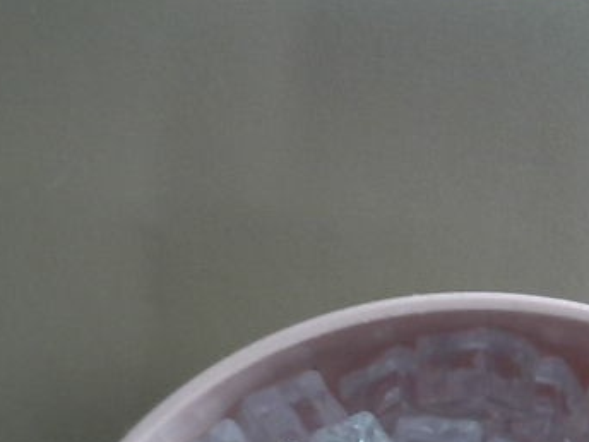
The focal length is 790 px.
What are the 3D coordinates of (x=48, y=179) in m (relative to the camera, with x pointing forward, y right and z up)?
(0.271, -0.083, 0.014)

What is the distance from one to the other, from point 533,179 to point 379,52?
0.209ft

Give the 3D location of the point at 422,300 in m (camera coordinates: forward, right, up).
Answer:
(0.158, 0.026, -0.016)

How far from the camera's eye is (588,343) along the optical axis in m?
0.18

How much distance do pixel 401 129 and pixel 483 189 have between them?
33 millimetres

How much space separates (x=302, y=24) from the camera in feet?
0.86

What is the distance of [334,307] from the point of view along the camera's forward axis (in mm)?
260

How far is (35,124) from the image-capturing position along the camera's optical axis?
0.892 ft

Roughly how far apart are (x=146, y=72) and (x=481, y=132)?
112 millimetres

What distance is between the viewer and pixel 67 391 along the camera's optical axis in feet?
0.88

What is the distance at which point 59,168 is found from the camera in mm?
271

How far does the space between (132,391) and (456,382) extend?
0.12 metres

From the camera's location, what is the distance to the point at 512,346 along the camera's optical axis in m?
0.20

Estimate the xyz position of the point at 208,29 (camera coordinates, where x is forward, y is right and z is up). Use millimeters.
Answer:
(266, -28, 62)

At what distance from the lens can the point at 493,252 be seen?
254 mm

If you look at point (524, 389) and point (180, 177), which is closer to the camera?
point (524, 389)

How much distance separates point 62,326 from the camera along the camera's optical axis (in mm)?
269

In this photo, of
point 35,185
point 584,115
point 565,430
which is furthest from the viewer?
point 35,185

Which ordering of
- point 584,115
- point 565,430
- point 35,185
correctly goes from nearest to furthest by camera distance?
point 565,430, point 584,115, point 35,185

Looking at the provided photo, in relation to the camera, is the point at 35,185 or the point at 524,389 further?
the point at 35,185

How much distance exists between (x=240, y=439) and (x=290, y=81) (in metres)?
0.12

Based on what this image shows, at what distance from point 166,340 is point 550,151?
0.457ft
